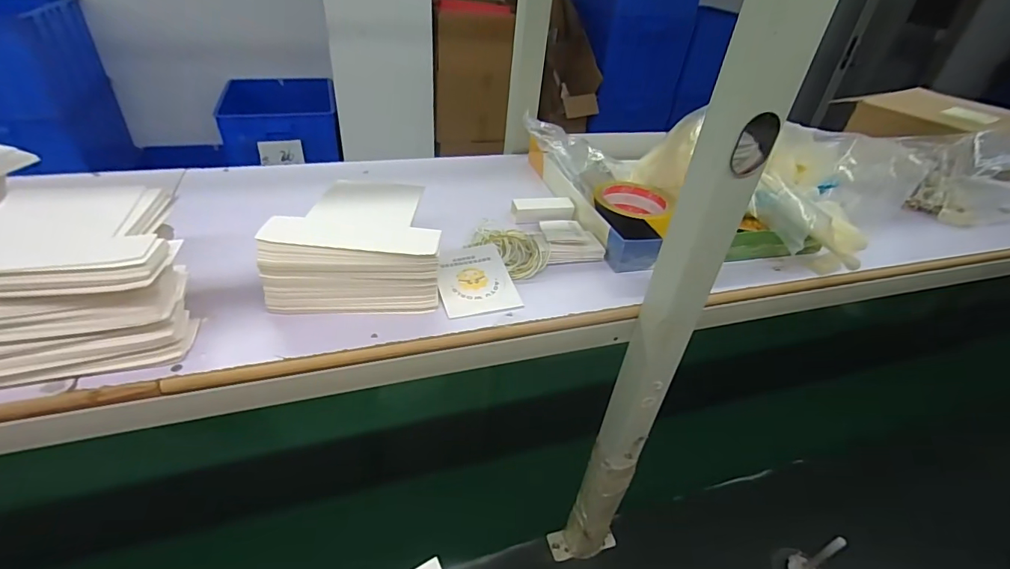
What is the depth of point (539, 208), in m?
0.556
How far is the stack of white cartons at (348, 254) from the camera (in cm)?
43.7
